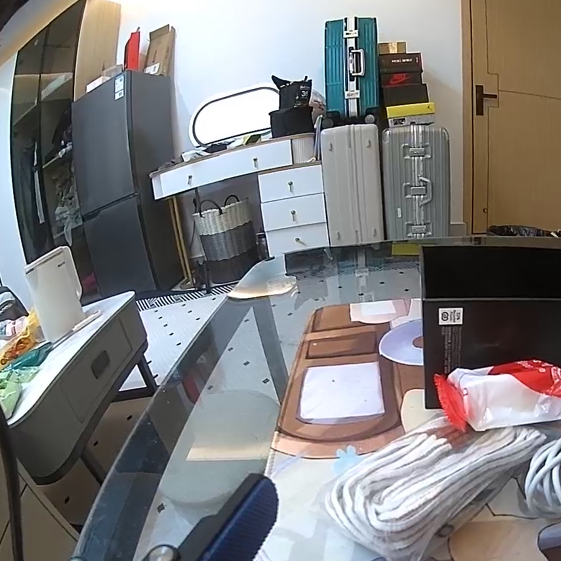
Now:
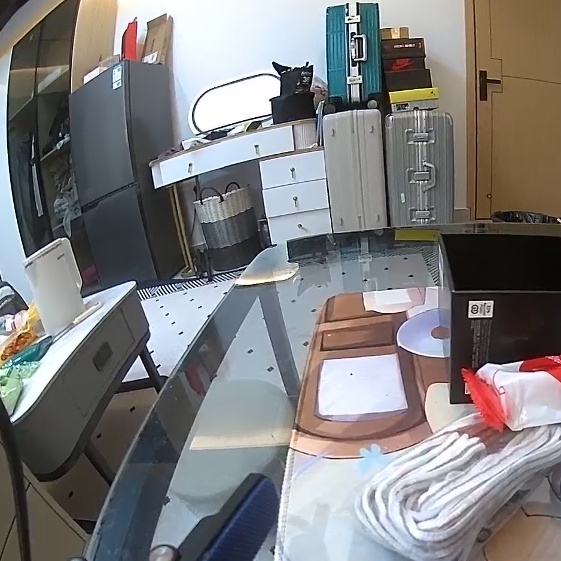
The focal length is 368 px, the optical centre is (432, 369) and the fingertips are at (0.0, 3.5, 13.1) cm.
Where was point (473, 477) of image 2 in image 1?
[434, 473]
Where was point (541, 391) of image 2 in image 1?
[505, 393]
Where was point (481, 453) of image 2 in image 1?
[447, 453]
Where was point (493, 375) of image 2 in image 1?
[460, 378]
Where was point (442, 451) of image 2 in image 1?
[410, 451]
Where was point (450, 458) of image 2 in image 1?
[417, 457]
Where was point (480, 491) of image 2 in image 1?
[439, 487]
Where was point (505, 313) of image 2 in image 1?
[475, 320]
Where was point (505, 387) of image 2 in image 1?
[468, 388]
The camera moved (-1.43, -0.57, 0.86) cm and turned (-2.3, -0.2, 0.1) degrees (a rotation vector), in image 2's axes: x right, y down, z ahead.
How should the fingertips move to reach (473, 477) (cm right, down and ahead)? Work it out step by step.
Match in image 1: (434, 473)
Lens distortion: small
With the camera's turn undone = (434, 473) rotated by (2.3, 0.2, -0.1) degrees = (435, 457)
Shift in x = 435 - 473 = -38 px
Pixels from centre = 435 - 432 = 3 px
Depth = (focal length · move right - pixels from centre · move ahead) / shift = (368 · (-1.43) - 3 · 0.86) / (-38) = (-526.24 - 2.58) / (-38) = -528.82 / (-38) = 13.9 cm
Right of the camera = (x - centre x) · depth / focal length = (473 - 432) · 13.9 / 368 = 1.5 cm
Down from the camera = (y - centre y) · depth / focal length = (477 - 369) · 13.9 / 368 = 4.1 cm
Offset = (right, down, depth) - fingertips = (1.5, 4.1, 13.9) - (0.0, 3.5, 13.1) = (1.5, 0.6, 0.8) cm
Would the fingertips close on that exact spot? maybe
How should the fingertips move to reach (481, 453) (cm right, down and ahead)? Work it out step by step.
Match in image 1: (447, 453)
Lens distortion: small
With the camera's turn undone = (447, 453) rotated by (2.3, 0.2, -0.1) degrees = (448, 438)
Shift in x = 448 - 481 = -33 px
Pixels from centre = 448 - 432 = 16 px
Depth = (focal length · move right - pixels from centre · move ahead) / shift = (368 · (-1.43) - 16 · 0.86) / (-33) = (-526.24 - 13.76) / (-33) = -540 / (-33) = 16.4 cm
Right of the camera = (x - centre x) · depth / focal length = (481 - 432) · 16.4 / 368 = 2.2 cm
Down from the camera = (y - centre y) · depth / focal length = (453 - 369) · 16.4 / 368 = 3.7 cm
Offset = (right, down, depth) - fingertips = (2.2, 3.7, 16.4) - (0.0, 3.5, 13.1) = (2.2, 0.2, 3.3) cm
Would the fingertips close on that exact spot? no
